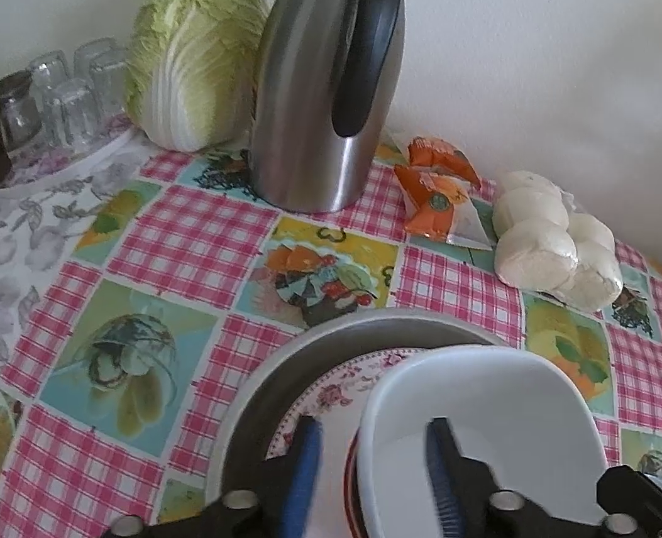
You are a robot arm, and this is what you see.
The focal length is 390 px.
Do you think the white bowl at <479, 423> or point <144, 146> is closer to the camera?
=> It's the white bowl at <479, 423>.
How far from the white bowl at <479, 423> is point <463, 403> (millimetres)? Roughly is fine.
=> Around 17 mm, point to point.
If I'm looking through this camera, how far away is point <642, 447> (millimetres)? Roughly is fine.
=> It's roughly 259 mm from the lens.
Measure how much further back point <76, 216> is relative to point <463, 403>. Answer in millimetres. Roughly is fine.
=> Roughly 167 mm farther from the camera.
